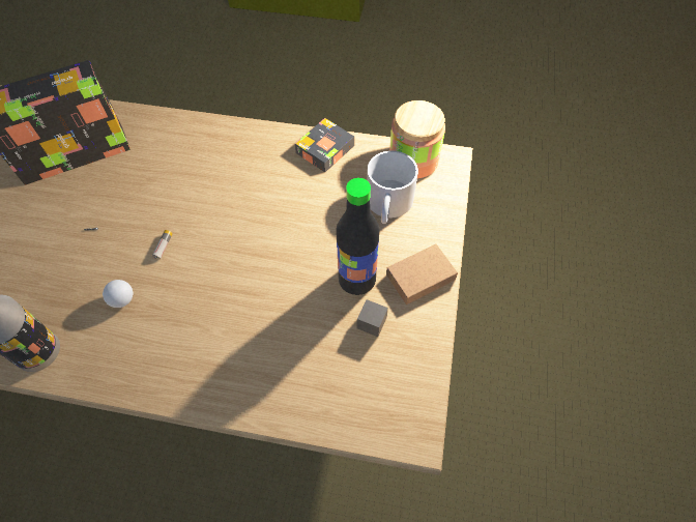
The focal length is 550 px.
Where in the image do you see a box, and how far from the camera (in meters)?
(50, 122), 0.907 meters

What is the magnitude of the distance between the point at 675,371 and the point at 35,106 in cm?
178.9

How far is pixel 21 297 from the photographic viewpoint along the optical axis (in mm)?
868

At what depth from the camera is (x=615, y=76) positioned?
2.35 m

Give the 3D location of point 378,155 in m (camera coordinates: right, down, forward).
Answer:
(0.051, -0.173, 0.913)

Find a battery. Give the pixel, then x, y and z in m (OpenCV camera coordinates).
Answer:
[162, 244], at (-0.302, -0.026, 0.900)

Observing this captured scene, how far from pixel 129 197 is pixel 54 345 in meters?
0.29

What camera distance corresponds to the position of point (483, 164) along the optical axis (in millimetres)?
2105

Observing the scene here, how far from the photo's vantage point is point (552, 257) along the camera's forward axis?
1891 millimetres

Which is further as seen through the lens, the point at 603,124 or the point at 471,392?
the point at 603,124

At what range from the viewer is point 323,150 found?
983 mm

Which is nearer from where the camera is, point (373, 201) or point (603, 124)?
point (373, 201)

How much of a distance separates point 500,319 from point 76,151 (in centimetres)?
131.2

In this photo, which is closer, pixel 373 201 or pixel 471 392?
pixel 373 201

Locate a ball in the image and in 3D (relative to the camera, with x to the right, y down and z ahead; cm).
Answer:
[117, 293], at (-34.4, 4.9, 82.6)

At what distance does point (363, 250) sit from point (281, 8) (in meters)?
2.16

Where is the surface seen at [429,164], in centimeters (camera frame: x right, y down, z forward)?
(14.0, -16.6, 95.1)

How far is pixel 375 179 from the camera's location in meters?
0.96

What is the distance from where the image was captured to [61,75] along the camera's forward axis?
2.961 ft

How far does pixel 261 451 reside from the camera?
5.155ft
